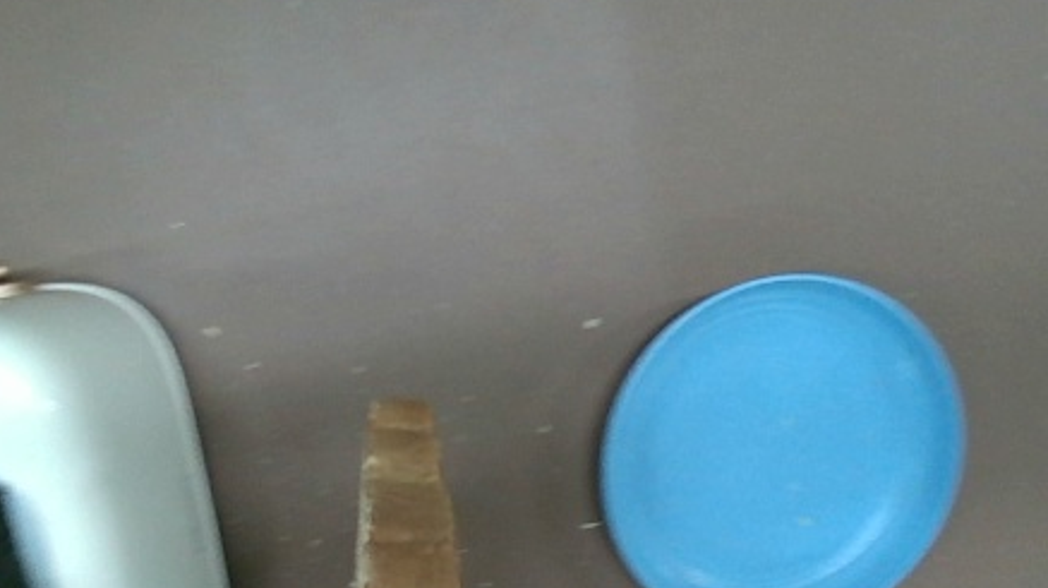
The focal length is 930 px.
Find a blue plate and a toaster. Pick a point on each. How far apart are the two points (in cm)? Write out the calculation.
Blue plate: pixel (785, 430), depth ≈ 50.9 cm
Toaster: pixel (3, 426), depth ≈ 31.2 cm
Difference across the image ≈ 33.2 cm
Depth difference = 50.9 − 31.2 = 19.7 cm
Distance = √(difference across the image² + depth difference²) = √(33.2² + 19.7²) = 38.6 cm
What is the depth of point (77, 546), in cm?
32.5
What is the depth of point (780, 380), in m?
0.502
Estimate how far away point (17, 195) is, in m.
0.448
